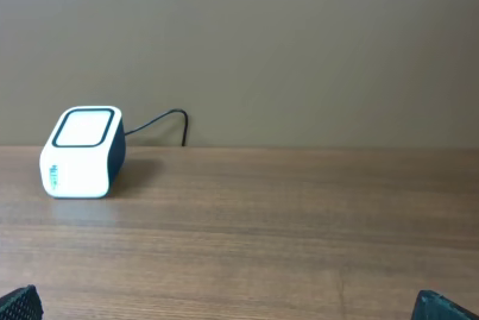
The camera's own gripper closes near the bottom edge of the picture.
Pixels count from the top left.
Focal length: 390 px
### which way to nudge the arm for the scanner at column 82, row 152, left or right
Answer in JSON.
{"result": "left"}

### how far ahead along the gripper direction is the scanner at column 82, row 152
Answer in cm. Answer in JSON.
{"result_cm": 37.6}

